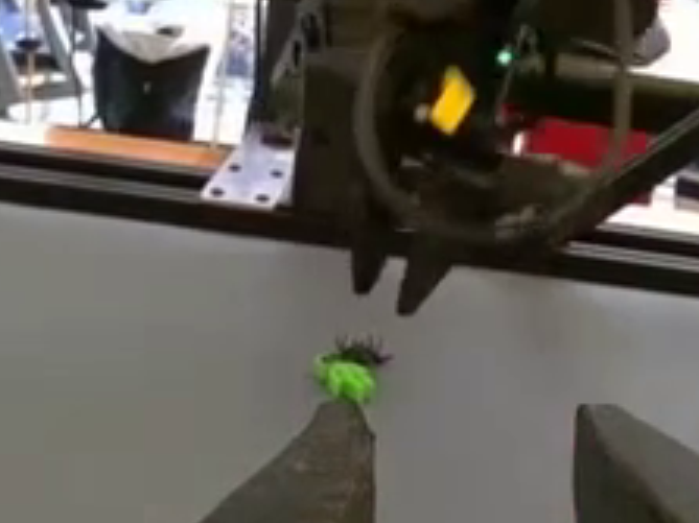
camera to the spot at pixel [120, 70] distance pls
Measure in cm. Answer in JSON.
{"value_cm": 297.0}
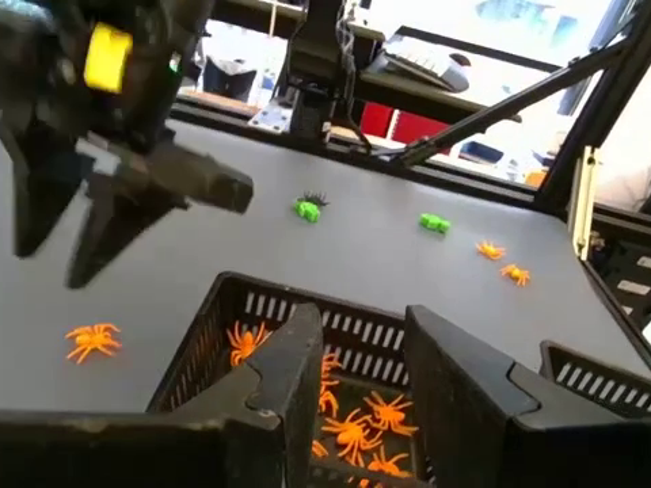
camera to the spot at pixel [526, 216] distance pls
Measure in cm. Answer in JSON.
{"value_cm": 62.2}
